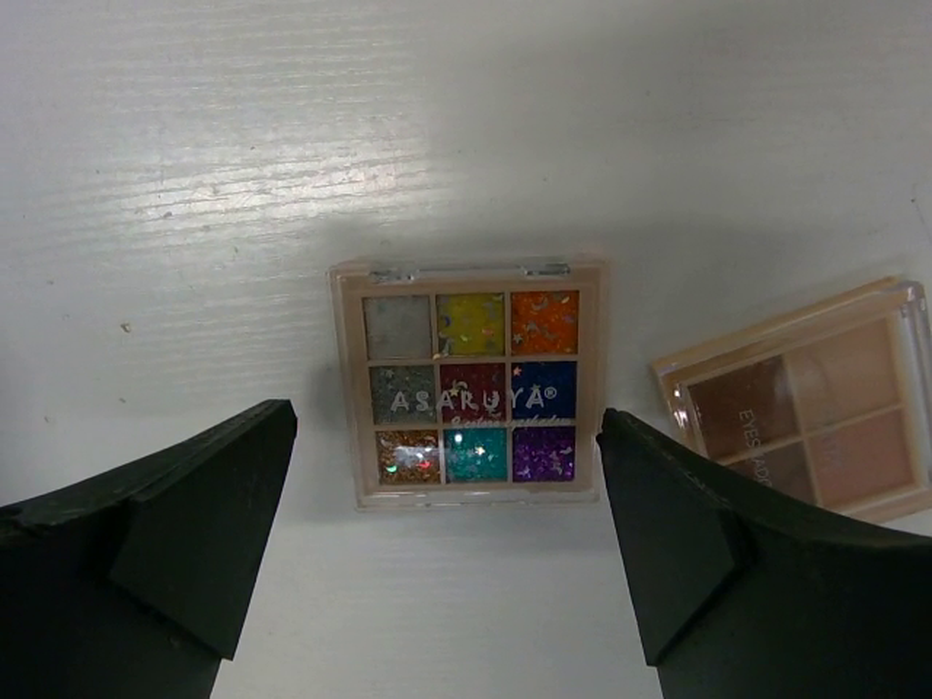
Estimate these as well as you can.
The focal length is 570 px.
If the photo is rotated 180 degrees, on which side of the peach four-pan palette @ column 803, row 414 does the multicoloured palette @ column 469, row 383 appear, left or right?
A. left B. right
B. right
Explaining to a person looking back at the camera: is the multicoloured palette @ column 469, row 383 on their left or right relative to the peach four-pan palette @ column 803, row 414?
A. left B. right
B. right
